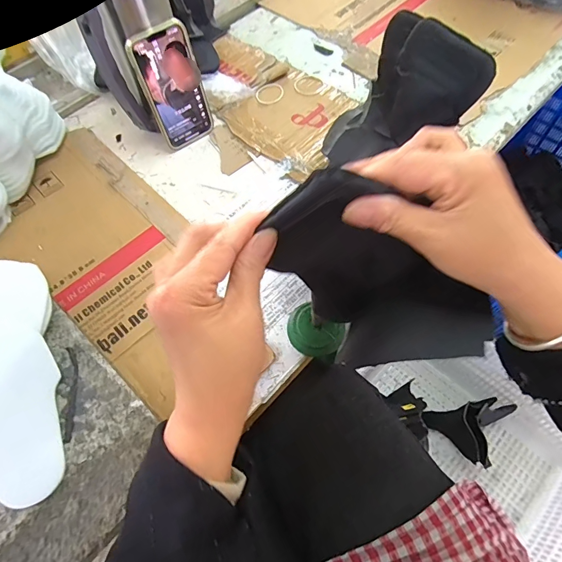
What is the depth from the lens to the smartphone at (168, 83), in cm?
52.2
